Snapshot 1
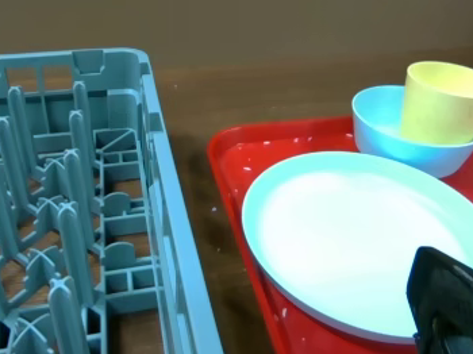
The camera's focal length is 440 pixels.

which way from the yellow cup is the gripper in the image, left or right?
left
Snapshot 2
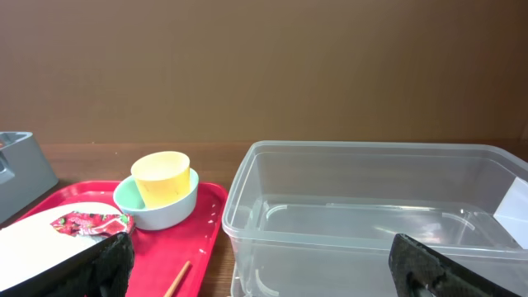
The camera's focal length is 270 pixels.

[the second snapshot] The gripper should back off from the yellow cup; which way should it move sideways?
right
